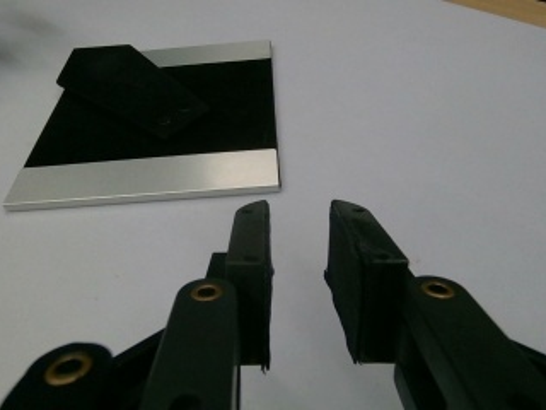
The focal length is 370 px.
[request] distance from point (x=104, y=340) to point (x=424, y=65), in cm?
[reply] Roughly 26.9 centimeters in a straight line.
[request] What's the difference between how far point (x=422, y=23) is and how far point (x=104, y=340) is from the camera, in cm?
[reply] Something like 15.6 centimeters.
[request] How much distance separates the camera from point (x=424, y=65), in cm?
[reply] That's 27.2 centimeters.
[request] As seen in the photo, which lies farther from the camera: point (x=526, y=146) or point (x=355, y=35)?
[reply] Point (x=355, y=35) is the more distant one.
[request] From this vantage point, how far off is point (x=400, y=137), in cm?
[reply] About 22.5 centimeters from the camera.
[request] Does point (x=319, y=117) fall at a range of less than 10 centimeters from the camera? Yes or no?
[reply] No.
